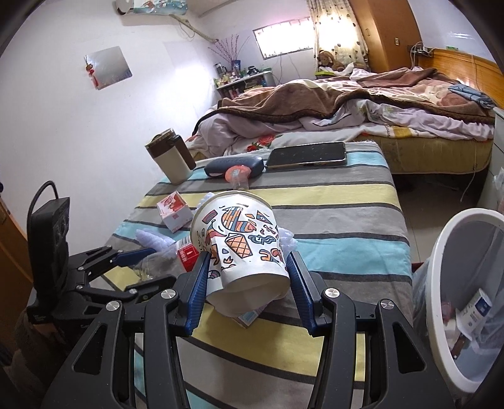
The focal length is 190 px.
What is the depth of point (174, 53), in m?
1.578
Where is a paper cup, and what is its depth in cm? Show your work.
Location: (235, 226)
Edge pixels: (211, 259), (279, 241)
Apparent size = sqrt((279 - 211)^2 + (259 - 241)^2) = 70 px
Actual size ≈ 4.2 cm
Distance = focal length * actual size / apparent size = 190 * 4.2 / 70 = 11.4 cm
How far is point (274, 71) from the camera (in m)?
2.265
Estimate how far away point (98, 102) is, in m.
0.977
